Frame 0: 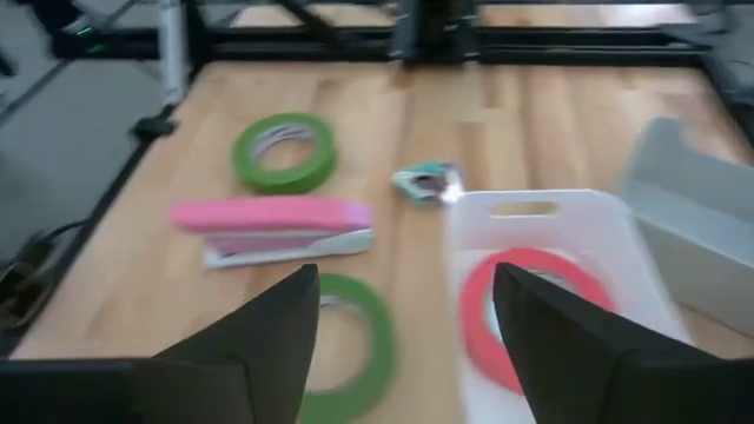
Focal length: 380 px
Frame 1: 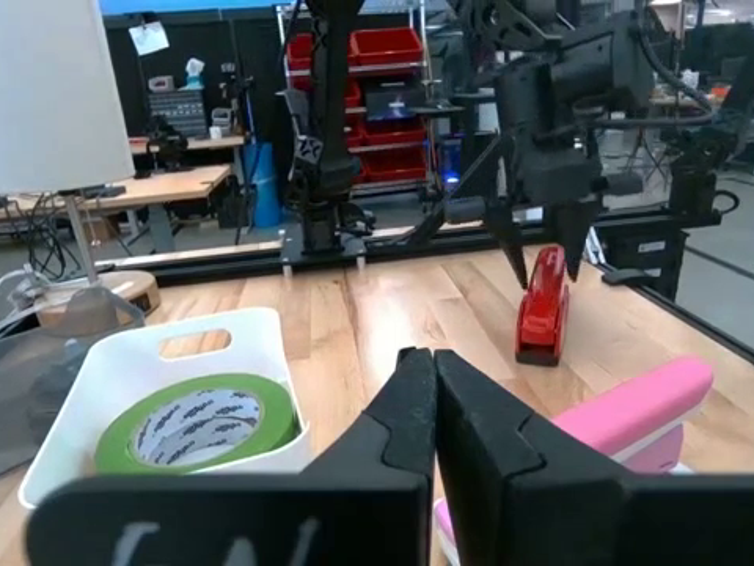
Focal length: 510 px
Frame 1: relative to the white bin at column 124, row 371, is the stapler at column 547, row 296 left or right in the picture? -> right
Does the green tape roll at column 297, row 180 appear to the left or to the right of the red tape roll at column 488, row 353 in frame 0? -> left
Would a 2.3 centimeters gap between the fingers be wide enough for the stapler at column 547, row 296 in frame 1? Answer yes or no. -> no
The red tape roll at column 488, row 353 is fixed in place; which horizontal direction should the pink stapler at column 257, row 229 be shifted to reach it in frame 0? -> right
